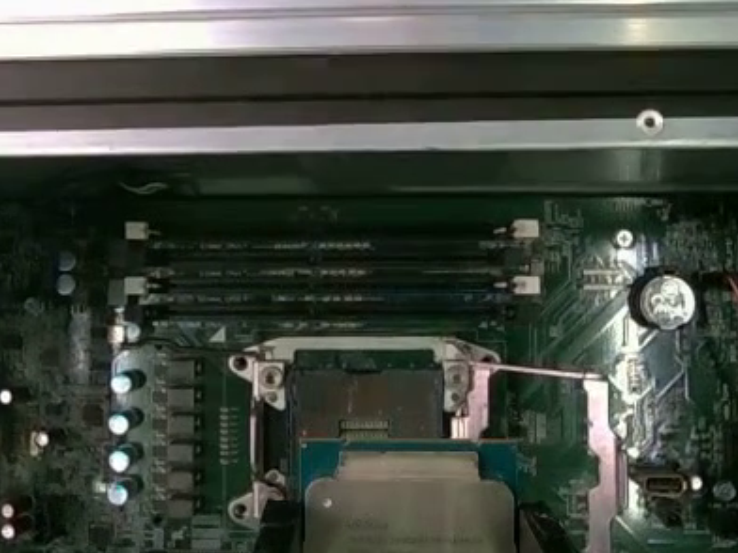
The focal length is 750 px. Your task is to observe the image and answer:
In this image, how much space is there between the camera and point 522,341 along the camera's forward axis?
0.285 meters

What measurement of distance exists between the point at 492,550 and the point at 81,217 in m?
0.211

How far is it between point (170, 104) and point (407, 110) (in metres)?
0.045

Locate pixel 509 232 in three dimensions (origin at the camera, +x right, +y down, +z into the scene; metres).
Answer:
(0.051, -0.016, 0.271)

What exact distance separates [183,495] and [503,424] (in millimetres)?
123

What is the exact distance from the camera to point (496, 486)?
0.148 meters

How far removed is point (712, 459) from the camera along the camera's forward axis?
283 mm

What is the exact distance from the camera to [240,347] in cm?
28.6

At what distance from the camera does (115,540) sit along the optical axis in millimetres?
287

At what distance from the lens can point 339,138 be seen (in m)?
0.139

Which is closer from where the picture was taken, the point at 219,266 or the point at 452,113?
the point at 452,113

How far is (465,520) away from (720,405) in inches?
6.94

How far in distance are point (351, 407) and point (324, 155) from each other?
0.513ft

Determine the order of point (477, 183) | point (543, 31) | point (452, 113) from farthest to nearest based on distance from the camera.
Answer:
point (543, 31) → point (477, 183) → point (452, 113)

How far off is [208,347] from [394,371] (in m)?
0.072

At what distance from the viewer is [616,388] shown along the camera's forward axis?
0.284m

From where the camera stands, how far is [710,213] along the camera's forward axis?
0.284 meters

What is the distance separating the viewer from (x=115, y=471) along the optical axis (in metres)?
0.286

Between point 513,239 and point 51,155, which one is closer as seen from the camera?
point 51,155

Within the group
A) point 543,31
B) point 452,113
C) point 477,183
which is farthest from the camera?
point 543,31

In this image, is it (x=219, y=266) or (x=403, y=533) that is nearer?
(x=403, y=533)

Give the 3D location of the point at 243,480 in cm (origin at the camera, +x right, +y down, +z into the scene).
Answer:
(-4.7, 7.7, 28.6)

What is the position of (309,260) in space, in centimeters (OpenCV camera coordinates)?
(-2.3, -0.6, 28.5)
